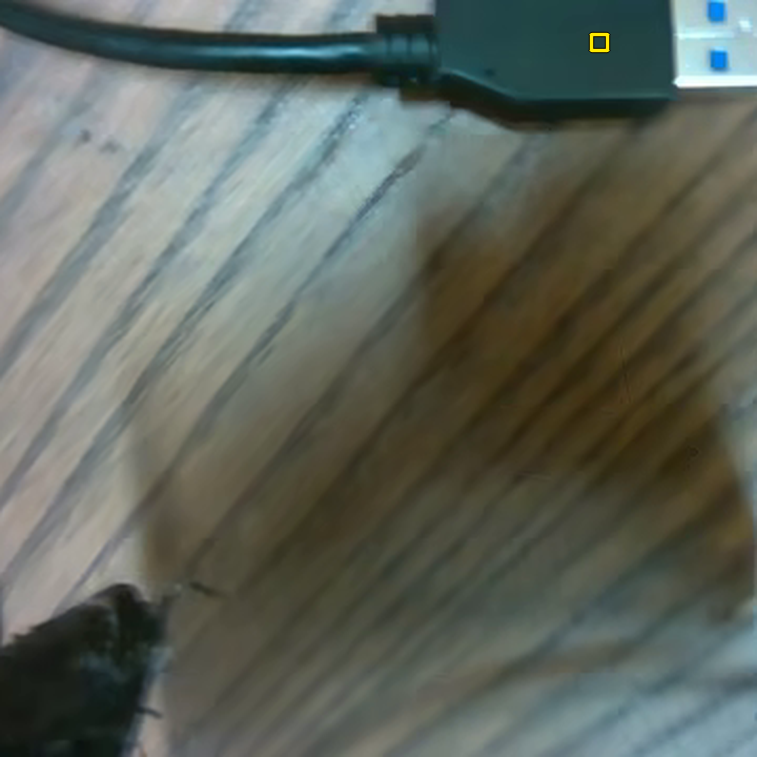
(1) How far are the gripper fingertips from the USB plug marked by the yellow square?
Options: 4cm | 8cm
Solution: 8cm
